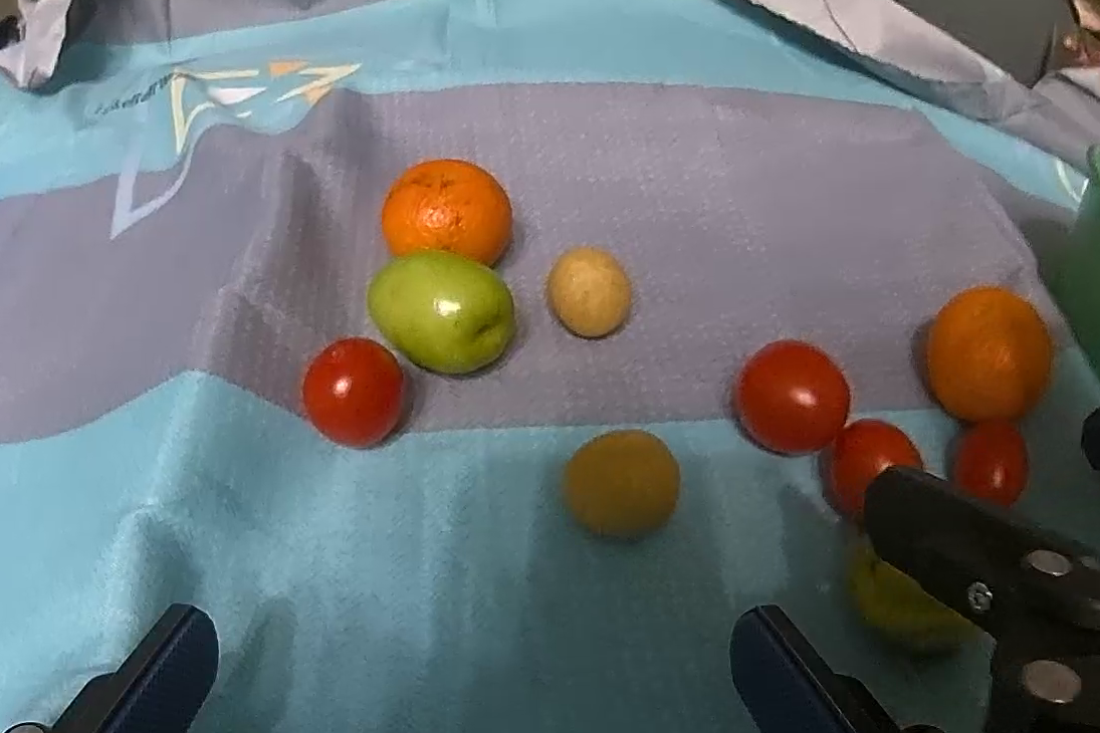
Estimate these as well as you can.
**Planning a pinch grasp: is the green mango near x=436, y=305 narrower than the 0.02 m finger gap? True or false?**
False.

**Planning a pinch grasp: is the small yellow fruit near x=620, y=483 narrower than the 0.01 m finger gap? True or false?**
False.

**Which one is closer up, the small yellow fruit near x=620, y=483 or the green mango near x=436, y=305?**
small yellow fruit

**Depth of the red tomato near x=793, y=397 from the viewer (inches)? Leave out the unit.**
5.6

